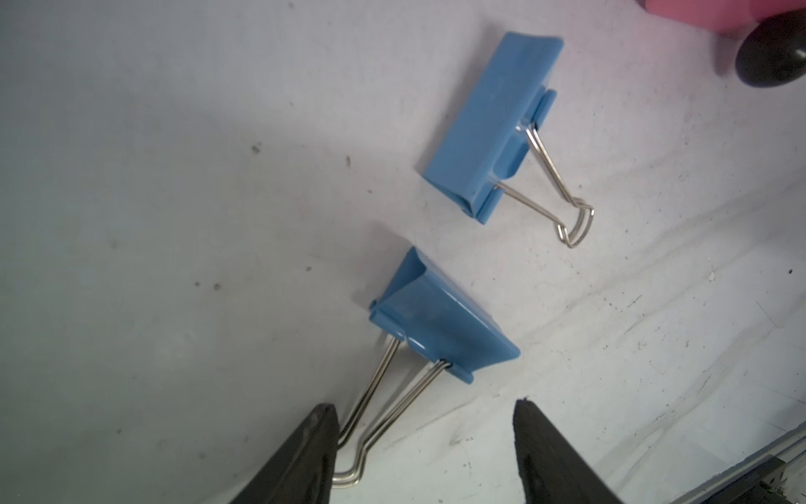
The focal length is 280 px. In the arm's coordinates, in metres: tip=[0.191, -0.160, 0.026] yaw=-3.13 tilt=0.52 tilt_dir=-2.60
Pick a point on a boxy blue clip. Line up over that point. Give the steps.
Boxy blue clip: pixel (491, 137)
Where the gripper would land: (398, 387)
Error right in the picture ≈ 0.026 m
Error up in the picture ≈ 0.084 m
Picture right, in the arm's axes = (cos(yaw), sin(yaw)) = (cos(-3.13), sin(-3.13)) = (-1.000, -0.012)
Picture up, in the arm's axes = (-sin(yaw), cos(yaw)) = (0.012, -1.000)
Move = error right × picture right + error up × picture up = 0.026 × (-1.000, -0.012) + 0.084 × (0.012, -1.000) = (-0.025, -0.084) m
Goal = tip + move = (0.191, -0.160) + (-0.025, -0.084) = (0.166, -0.244) m
Length of the move = √((-0.025)² + (-0.084)²) = 0.088 m
Lined up before the move (within 0.02 m)? 0.088 ≥ 0.02, so no
